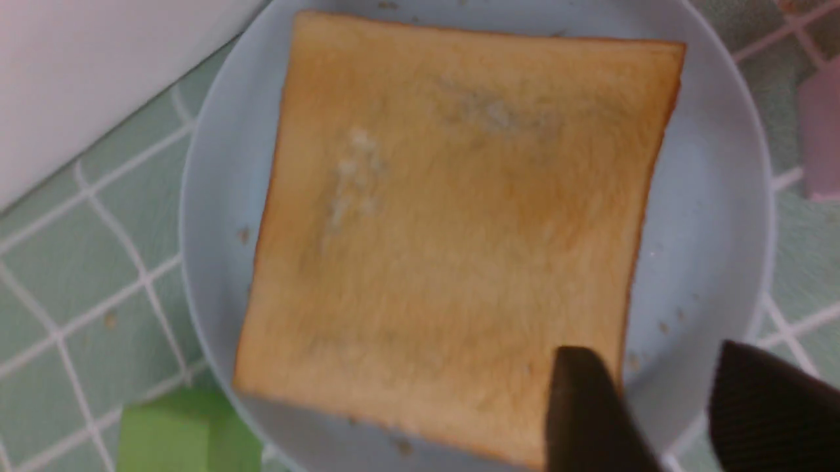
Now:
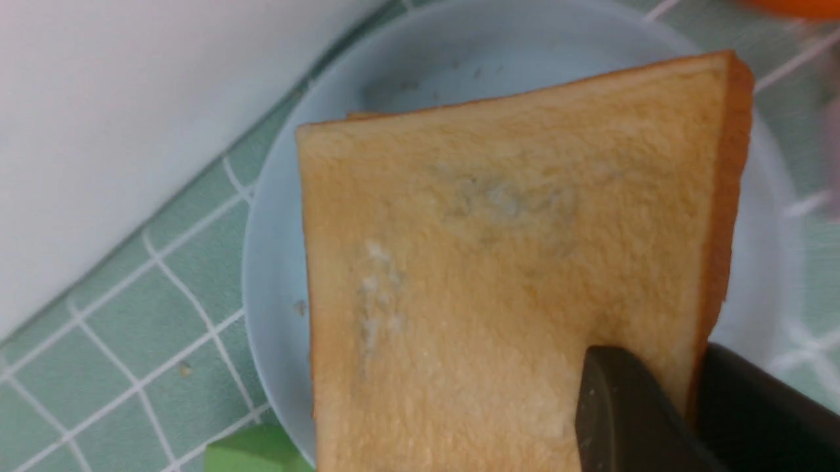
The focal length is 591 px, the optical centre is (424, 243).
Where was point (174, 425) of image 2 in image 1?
[94, 380]
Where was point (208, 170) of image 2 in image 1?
[153, 99]
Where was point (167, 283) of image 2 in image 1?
[98, 222]
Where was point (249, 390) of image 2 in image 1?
[182, 346]
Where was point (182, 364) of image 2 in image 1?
[109, 313]
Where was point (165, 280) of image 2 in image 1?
[96, 218]
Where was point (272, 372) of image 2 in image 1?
[210, 324]
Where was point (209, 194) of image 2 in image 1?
[153, 126]
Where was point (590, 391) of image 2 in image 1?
on the gripper
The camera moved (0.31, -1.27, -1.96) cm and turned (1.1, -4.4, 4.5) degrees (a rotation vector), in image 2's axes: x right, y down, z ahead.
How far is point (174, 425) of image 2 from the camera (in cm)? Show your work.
Match in image 1: (94, 380)
Lens distortion: small
With the camera's turn undone = (94, 380) rotated by (-1.1, 4.4, -4.5) degrees = (161, 410)
Shift in y = 410 - 425 = -15 px
Pixels from centre = 410 - 243 = 167 px
Depth = (focal length × move down - pixels from centre × move ahead) / shift = (591 × (-1.27) - 167 × (-1.96)) / (-15) = (-750.57 - (-327.32)) / (-15) = -423.25 / (-15) = 28.2 cm
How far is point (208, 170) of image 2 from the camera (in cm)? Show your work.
Match in image 1: (153, 99)
Lens distortion: small
With the camera's turn undone = (153, 99) rotated by (-1.1, 4.4, -4.5) degrees = (198, 134)
Shift in y = 134 - 170 = -36 px
Pixels from centre = 134 - 243 = -109 px
Depth = (focal length × move down - pixels from centre × move ahead) / shift = (591 × (-1.27) - (-109) × (-1.96)) / (-36) = (-750.57 - 213.64) / (-36) = -964.21 / (-36) = 26.8 cm
